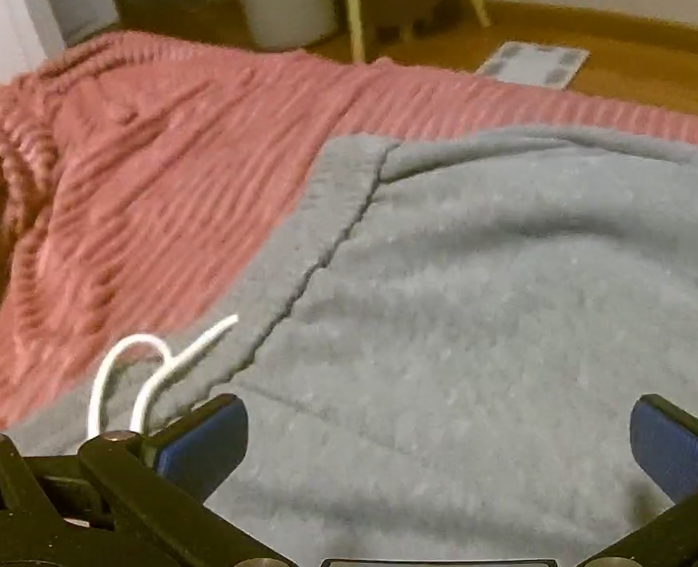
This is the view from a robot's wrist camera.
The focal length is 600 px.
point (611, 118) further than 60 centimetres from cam No.
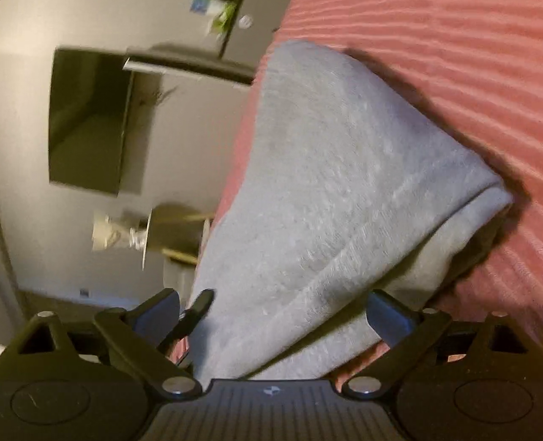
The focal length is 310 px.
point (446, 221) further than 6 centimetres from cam Yes.
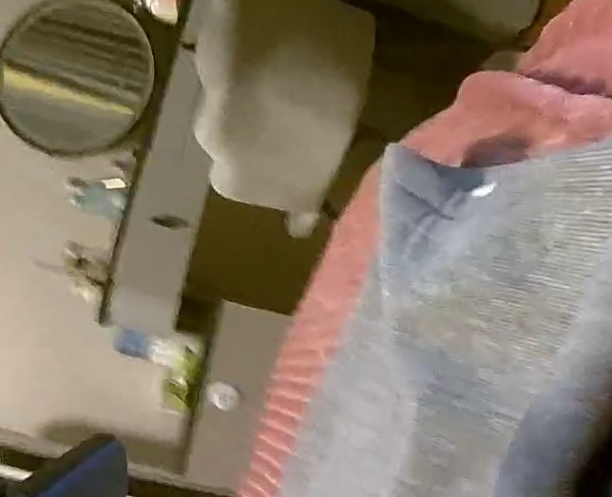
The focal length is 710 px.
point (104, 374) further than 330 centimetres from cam No.
